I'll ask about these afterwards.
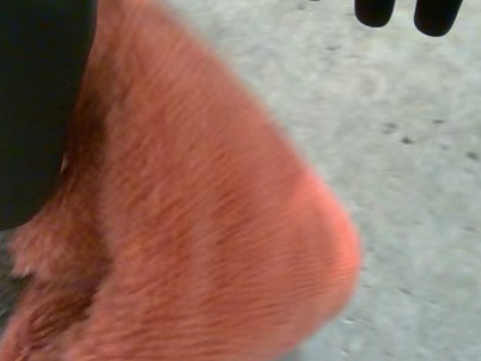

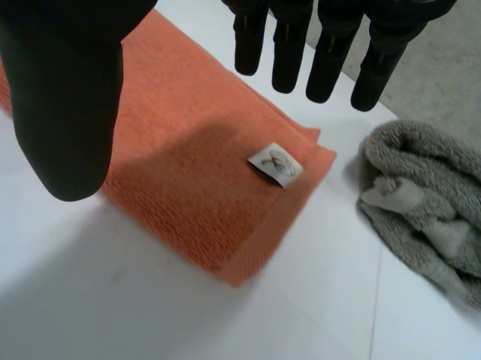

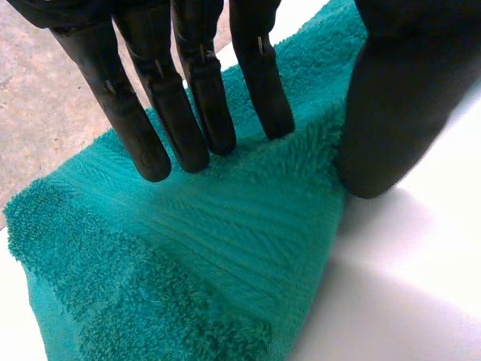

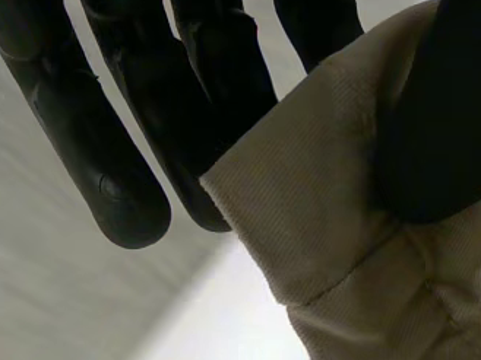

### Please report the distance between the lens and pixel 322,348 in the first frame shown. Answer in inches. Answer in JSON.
{"answer_in": 21.0}

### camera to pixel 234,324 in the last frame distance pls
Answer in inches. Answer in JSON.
{"answer_in": 18.6}

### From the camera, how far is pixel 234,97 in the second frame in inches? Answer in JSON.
{"answer_in": 10.8}

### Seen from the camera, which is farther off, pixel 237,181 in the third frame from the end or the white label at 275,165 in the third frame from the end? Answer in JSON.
{"answer": "white label at 275,165 in the third frame from the end"}

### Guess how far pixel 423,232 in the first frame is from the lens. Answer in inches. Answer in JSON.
{"answer_in": 19.9}

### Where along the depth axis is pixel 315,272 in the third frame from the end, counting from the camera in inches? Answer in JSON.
{"answer_in": 7.5}

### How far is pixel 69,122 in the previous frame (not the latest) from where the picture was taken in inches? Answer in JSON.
{"answer_in": 19.1}

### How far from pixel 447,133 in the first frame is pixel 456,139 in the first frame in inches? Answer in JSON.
{"answer_in": 0.4}

